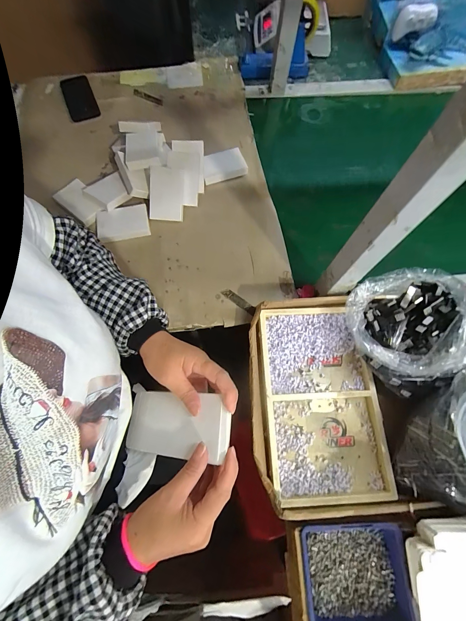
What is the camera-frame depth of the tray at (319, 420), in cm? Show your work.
Edges: (318, 312), (335, 503)
Actual size across the view ≈ 34.6 cm
Size in pixels = √((335 − 318)² + (503 − 312)²) = 192 px
Focal length ≈ 280 px
Distance from the camera = focal length × actual size / size in pixels = 280 × 34.6 / 192 = 50.5 cm
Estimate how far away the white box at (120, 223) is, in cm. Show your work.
Edges: (96, 228), (148, 219)
Actual size across the view ≈ 12.1 cm
Size in pixels = √((148 − 96)² + (228 − 219)²) = 53 px
Distance from the camera = focal length × actual size / size in pixels = 280 × 12.1 / 53 = 63.9 cm
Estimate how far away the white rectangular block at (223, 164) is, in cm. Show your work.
Edges: (203, 172), (245, 161)
Actual size across the view ≈ 10.9 cm
Size in pixels = √((245 − 203)² + (172 − 161)²) = 43 px
Distance from the camera = focal length × actual size / size in pixels = 280 × 10.9 / 43 = 71.0 cm
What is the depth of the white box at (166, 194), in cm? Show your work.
Edges: (167, 167), (166, 221)
Actual size across the view ≈ 12.2 cm
Size in pixels = √((167 − 166)² + (221 − 167)²) = 54 px
Distance from the camera = focal length × actual size / size in pixels = 280 × 12.2 / 54 = 63.3 cm
